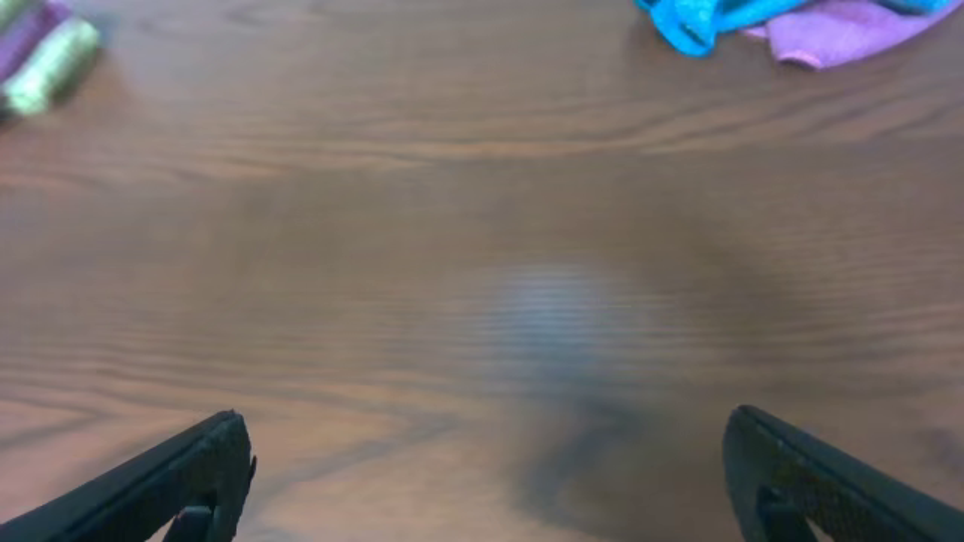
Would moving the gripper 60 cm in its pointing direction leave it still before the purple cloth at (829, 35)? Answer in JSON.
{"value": false}
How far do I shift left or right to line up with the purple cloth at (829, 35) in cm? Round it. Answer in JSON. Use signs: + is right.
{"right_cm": 24}
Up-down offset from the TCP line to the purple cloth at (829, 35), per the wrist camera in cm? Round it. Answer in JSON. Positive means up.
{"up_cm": 8}
